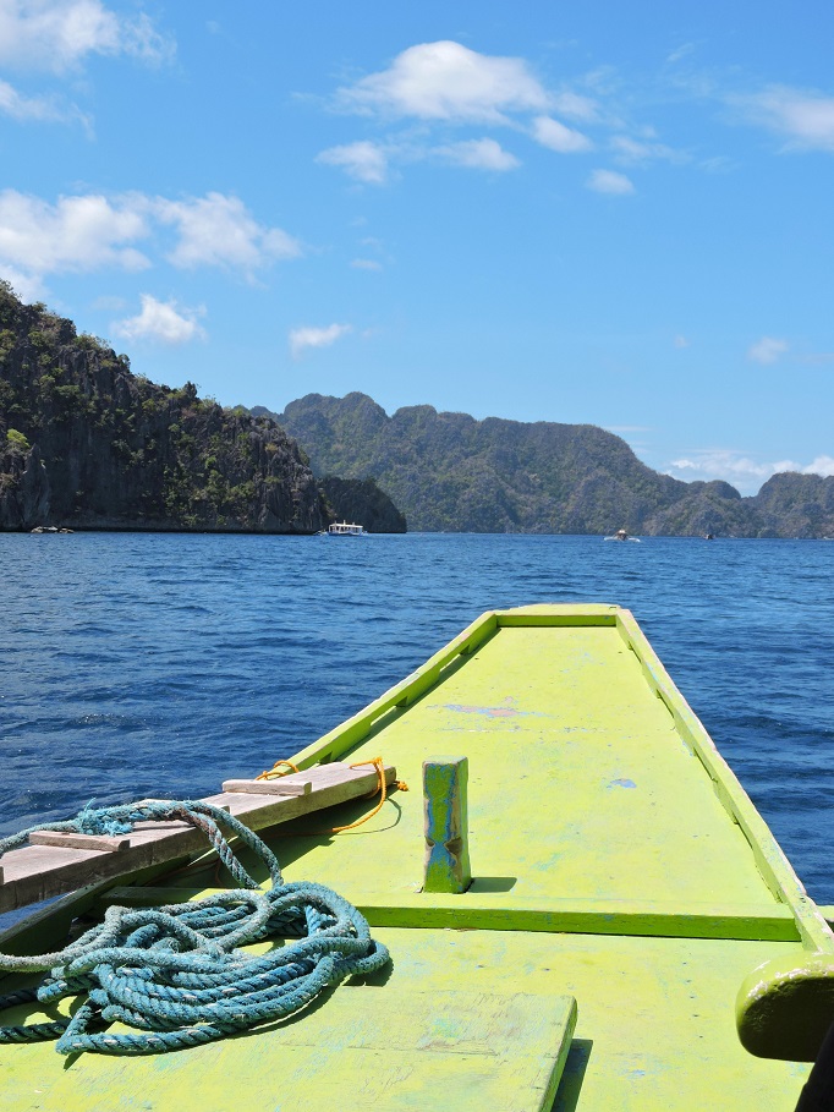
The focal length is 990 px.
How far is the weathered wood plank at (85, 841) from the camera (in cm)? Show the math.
Edges: (29, 837), (130, 845)
Physical size ≈ 33.6 cm
Apparent size = √((130 − 29)² + (845 − 837)²) = 101 px
Depth = focal length × physical size / apparent size = 990 × 33.6 / 101 = 329.3 cm
